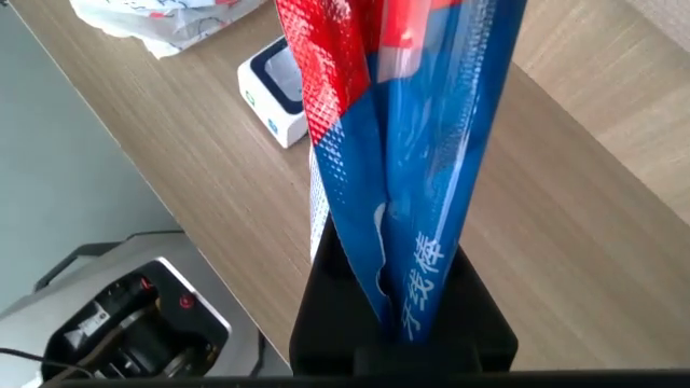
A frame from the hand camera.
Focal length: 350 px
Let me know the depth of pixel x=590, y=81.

Roughly 43.9 centimetres.

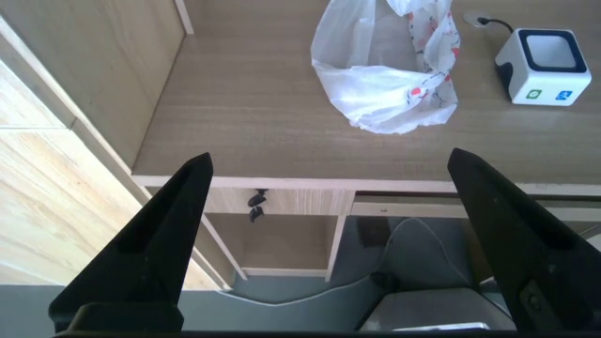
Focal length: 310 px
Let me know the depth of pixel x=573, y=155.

Roughly 45.4 centimetres.

